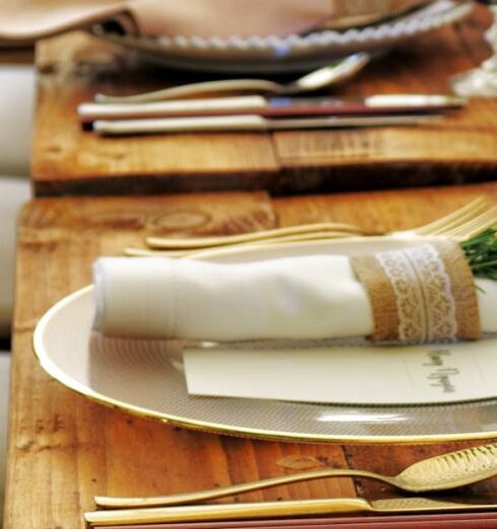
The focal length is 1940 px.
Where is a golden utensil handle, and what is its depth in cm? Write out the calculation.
Position in the image: (233, 488)
Endpoints: (97, 505), (385, 476)
Size in pixels = sqrt((385 - 97)^2 + (505 - 476)^2) = 289 px
True size ≈ 12.2 cm
Distance = focal length * true size / size in pixels = 1940 * 12.2 / 289 = 81.9 cm
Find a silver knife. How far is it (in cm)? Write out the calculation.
Position in the image: (270, 106)
Endpoints: (78, 109), (465, 100)
Size in pixels = sqrt((465 - 78)^2 + (109 - 100)^2) = 387 px
True size ≈ 23.5 cm
Distance = focal length * true size / size in pixels = 1940 * 23.5 / 387 = 117.8 cm
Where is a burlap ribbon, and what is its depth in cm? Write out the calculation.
Position in the image: (420, 293)
Endpoints: (355, 272), (478, 311)
Size in pixels = sqrt((478 - 355)^2 + (311 - 272)^2) = 129 px
True size ≈ 6.1 cm
Distance = focal length * true size / size in pixels = 1940 * 6.1 / 129 = 91.7 cm
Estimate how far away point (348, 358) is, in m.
0.91
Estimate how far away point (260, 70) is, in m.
1.25
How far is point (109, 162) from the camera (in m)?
1.12
